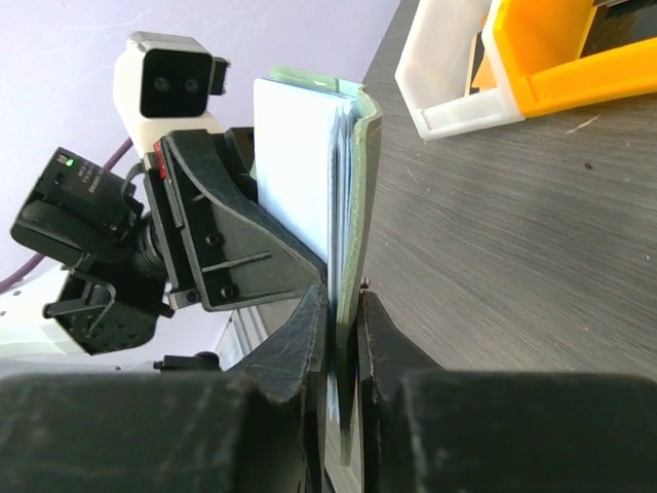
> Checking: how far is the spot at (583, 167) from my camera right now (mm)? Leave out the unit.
293
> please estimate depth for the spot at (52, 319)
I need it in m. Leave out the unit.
0.335
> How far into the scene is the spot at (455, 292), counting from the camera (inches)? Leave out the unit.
14.2
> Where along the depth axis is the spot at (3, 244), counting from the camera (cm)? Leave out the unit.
66.7
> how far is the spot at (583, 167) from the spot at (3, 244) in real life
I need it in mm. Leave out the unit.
748
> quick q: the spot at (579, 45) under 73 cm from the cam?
yes
